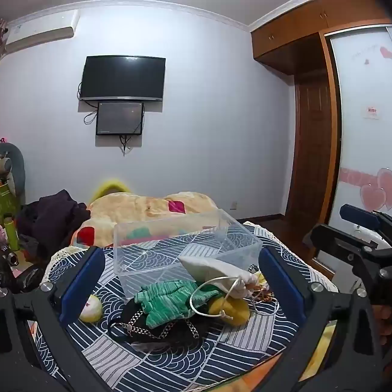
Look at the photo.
Q1. I want to know how far the point at (292, 155) is from the camera.
A1. about 7.3 feet

Q2. distance camera the point at (80, 117)
A2. about 4.2 feet

Q3. How far are the folded beige blanket located at (146, 208) and the white drawstring pouch located at (217, 269) from each other?
A3. about 2.3 feet

Q4. is the folded beige blanket located at (146, 208) behind the white drawstring pouch located at (217, 269) depth-wise
True or false?
A4. true

Q5. So how far away from us is the point at (224, 185) in this picture?
A5. about 6.6 feet

Q6. What's the distance to the point at (110, 67) from the camera position?
A6. about 3.9 feet

Q7. Give the depth of the point at (323, 85) relative to the camera.
A7. about 5.0 feet

Q8. Can you tell how far the point at (52, 181) is from the camera?
A8. about 4.3 feet

